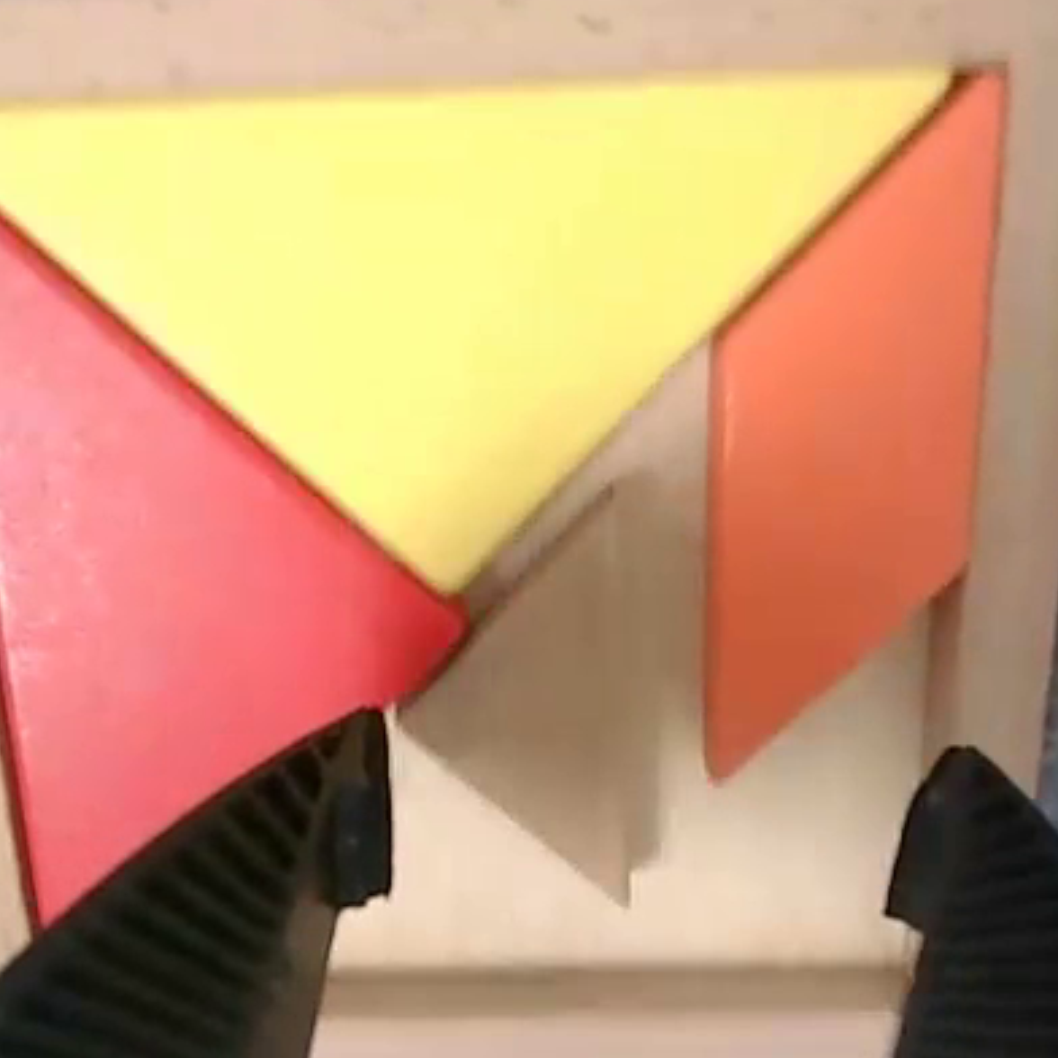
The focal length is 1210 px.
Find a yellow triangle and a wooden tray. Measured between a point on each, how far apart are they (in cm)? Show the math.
Yellow triangle: pixel (416, 263), depth ≈ 12.0 cm
Wooden tray: pixel (446, 9), depth ≈ 11.2 cm
Gap in the image plane ≈ 2.1 cm
Depth gap = 12.0 - 11.2 = 0.8 cm
Total distance = √(gap in the image plane² + depth gap²) = √(2.1² + 0.8²) = 2.2 cm
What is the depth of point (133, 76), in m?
0.115
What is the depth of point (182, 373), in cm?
12.4
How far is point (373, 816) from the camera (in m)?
0.115
